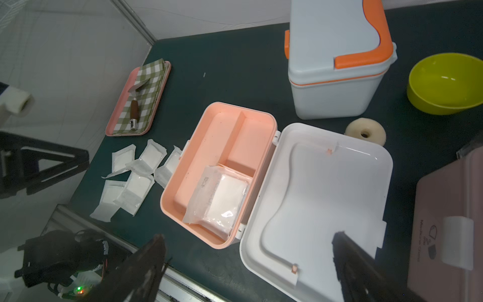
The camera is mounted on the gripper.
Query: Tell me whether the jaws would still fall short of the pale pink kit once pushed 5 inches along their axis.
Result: No.
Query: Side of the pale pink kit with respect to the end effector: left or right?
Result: Right.
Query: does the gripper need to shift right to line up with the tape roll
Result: Yes.
